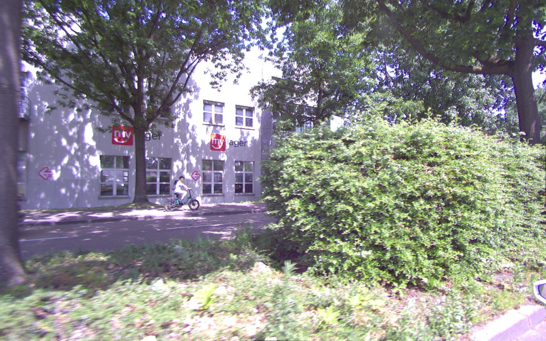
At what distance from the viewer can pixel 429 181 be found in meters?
3.43

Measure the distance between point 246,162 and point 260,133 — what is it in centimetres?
302

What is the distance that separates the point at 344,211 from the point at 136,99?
13.9 m

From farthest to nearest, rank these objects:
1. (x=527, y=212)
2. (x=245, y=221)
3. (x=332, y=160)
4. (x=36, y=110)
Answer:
(x=36, y=110)
(x=245, y=221)
(x=527, y=212)
(x=332, y=160)

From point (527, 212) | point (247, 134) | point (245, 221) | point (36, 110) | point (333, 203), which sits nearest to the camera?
point (333, 203)

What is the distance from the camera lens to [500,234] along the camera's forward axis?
425 cm

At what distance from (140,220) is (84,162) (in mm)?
12611

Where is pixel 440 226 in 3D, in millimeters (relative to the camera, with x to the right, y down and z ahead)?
(2018, 631, 3409)

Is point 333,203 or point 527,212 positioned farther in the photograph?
point 527,212

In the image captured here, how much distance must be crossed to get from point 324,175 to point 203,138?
21982 millimetres

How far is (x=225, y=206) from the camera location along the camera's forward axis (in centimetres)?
1464

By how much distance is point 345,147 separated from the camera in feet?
12.1

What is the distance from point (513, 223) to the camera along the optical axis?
178 inches

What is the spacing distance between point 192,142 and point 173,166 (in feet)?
8.26

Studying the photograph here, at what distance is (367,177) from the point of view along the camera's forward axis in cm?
357

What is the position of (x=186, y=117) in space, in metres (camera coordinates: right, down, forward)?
(-7.39, -4.46, 23.49)

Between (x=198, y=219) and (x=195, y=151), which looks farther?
(x=195, y=151)

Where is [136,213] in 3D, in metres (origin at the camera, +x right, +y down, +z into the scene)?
(-5.85, 1.68, 11.86)

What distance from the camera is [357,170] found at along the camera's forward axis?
3580mm

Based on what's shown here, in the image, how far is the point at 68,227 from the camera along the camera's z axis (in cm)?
904

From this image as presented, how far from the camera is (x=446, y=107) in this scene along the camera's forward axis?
19.8m

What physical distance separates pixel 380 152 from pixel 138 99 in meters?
13.8

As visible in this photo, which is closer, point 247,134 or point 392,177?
point 392,177
